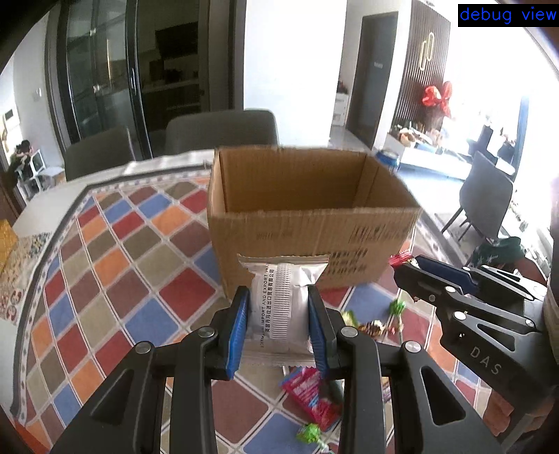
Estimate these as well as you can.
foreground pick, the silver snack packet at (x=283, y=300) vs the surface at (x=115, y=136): silver snack packet at (x=283, y=300)
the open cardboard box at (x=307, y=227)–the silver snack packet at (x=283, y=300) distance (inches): 4.0
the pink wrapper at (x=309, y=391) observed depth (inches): 7.3
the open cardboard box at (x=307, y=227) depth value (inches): 7.5
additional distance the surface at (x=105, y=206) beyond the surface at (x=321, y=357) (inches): 13.0
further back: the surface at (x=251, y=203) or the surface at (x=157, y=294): surface at (x=251, y=203)
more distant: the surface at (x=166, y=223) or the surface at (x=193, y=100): surface at (x=193, y=100)
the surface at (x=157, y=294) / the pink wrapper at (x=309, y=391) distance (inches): 9.5
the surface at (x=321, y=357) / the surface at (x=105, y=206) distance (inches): 22.2
